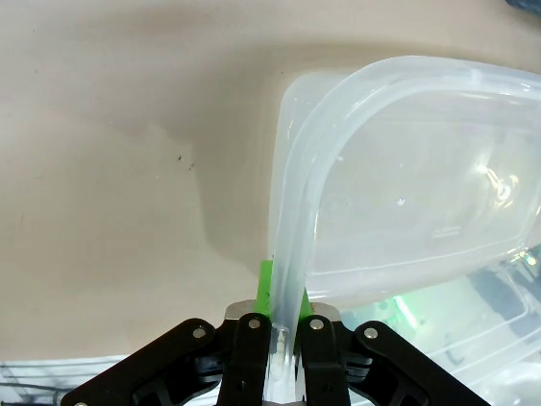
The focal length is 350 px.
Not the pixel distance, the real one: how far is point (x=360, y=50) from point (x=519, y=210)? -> 0.225 meters
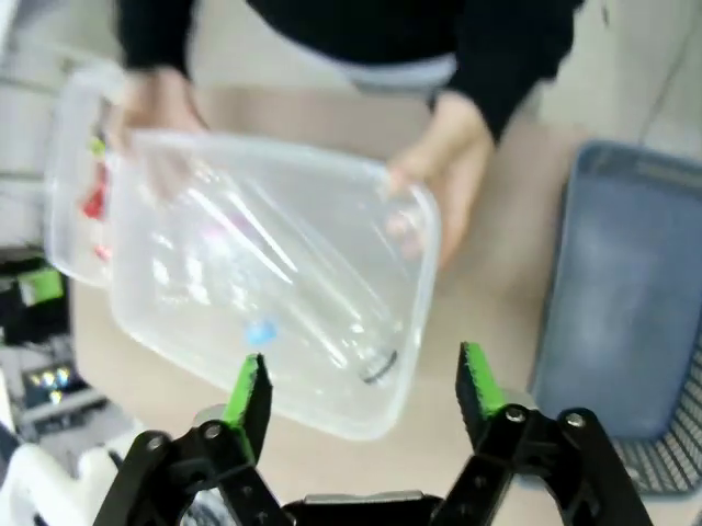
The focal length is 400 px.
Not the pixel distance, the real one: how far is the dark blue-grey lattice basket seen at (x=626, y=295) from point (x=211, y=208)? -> 0.463 meters
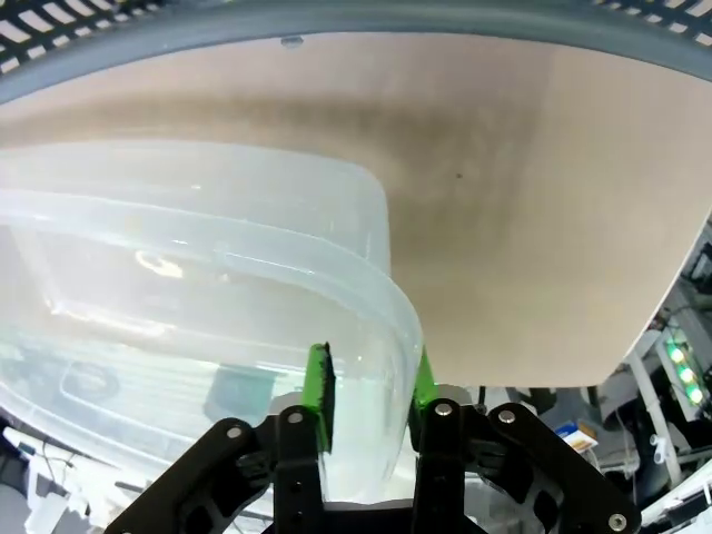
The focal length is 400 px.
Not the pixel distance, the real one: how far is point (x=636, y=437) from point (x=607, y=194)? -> 2.089 meters
